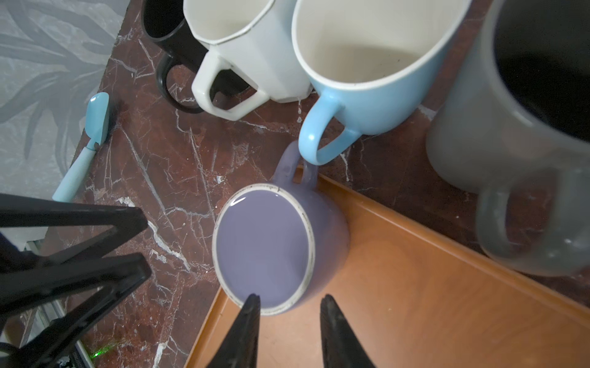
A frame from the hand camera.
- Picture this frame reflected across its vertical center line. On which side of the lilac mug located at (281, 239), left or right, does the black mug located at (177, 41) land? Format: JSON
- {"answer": "right"}
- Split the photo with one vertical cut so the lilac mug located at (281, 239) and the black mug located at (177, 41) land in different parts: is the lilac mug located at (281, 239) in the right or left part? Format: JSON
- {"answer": "right"}
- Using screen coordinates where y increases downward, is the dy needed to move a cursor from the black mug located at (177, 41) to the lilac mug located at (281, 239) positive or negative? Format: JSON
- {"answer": "positive"}
